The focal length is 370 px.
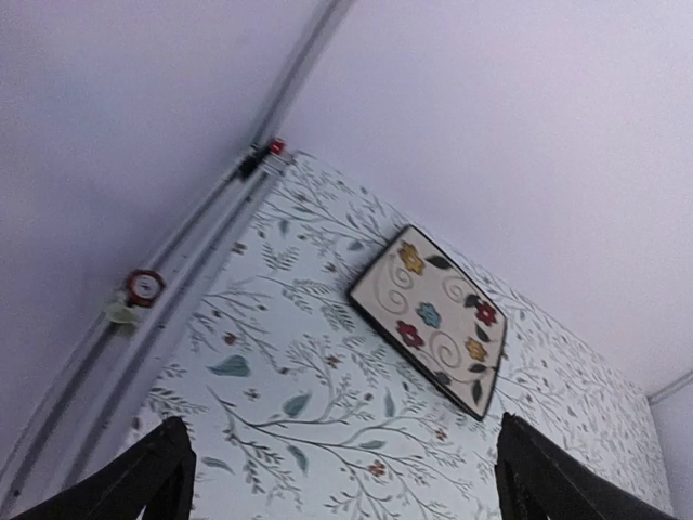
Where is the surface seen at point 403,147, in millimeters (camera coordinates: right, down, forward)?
(86, -154, 514)

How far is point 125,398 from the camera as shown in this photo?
0.213 meters

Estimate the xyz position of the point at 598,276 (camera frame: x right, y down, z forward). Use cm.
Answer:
(47.7, 4.1, 58.0)

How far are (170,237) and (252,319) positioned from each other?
4.46 inches

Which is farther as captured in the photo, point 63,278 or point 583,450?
point 583,450

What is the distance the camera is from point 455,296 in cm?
48.4

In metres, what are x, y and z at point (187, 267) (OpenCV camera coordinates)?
(-0.140, 0.011, 0.313)

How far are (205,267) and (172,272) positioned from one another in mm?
31

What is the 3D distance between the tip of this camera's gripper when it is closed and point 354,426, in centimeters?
22.3

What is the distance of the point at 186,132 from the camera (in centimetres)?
26.2

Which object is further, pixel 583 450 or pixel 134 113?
pixel 583 450

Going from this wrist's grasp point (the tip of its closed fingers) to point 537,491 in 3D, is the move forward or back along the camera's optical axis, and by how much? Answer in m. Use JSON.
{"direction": "back", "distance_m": 0.024}

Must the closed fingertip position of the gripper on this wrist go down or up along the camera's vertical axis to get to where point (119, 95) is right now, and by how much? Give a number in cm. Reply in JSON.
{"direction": "up", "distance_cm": 13.0}

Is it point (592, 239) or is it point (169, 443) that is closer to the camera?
point (169, 443)

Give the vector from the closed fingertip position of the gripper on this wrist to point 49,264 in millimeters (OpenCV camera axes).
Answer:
(-162, -46, 65)

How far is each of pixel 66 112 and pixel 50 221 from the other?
0.195 feet

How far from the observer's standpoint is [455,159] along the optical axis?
51.1 centimetres

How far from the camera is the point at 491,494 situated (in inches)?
12.22

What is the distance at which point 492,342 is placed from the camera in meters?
0.459

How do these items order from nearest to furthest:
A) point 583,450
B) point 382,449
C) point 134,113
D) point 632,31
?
point 134,113
point 382,449
point 632,31
point 583,450

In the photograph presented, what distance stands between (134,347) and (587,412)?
0.678 meters

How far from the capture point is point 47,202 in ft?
0.438

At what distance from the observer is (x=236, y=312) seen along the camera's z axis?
0.307 metres

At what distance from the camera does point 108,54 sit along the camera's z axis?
0.394ft

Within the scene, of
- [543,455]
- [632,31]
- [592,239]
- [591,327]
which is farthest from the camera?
[591,327]

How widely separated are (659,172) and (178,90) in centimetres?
66.2

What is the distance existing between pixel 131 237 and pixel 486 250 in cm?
53.0
